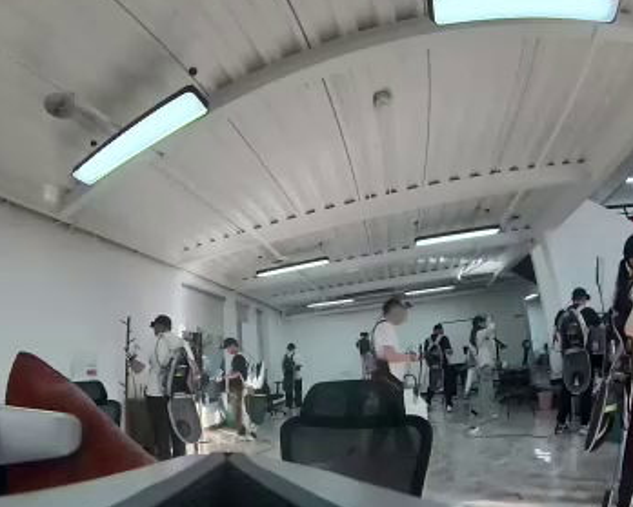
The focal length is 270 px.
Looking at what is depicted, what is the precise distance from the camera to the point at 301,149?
2.58 m

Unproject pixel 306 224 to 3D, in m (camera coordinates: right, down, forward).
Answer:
(-0.122, -0.375, 3.630)

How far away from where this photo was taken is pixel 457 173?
320.4cm

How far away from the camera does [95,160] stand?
1570 millimetres

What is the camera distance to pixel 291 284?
5.38m

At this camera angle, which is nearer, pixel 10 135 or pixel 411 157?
pixel 10 135

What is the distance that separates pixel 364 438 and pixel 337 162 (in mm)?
2507

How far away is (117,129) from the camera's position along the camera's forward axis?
1726mm

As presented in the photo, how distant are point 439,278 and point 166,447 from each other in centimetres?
571.5

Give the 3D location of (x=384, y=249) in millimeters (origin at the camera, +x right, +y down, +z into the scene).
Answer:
(1219, -82, 5132)

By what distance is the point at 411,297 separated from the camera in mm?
5856

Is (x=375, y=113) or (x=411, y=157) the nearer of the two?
(x=375, y=113)

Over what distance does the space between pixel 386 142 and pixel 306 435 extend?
2.54 metres

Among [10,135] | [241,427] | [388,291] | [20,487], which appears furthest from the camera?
[388,291]

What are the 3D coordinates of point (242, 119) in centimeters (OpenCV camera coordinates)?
(-52.8, -109.1, 211.7)

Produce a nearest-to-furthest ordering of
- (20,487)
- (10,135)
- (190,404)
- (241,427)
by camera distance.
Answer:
1. (20,487)
2. (10,135)
3. (190,404)
4. (241,427)

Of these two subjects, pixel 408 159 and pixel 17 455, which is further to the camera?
pixel 408 159

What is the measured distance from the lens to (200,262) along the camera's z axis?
169.54 inches

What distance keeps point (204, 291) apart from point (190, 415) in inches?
107.23

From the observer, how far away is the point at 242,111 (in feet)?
6.72

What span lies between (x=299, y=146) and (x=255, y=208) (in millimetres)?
1077

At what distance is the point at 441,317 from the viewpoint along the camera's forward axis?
5628mm

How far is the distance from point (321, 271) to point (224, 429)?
337.0 centimetres
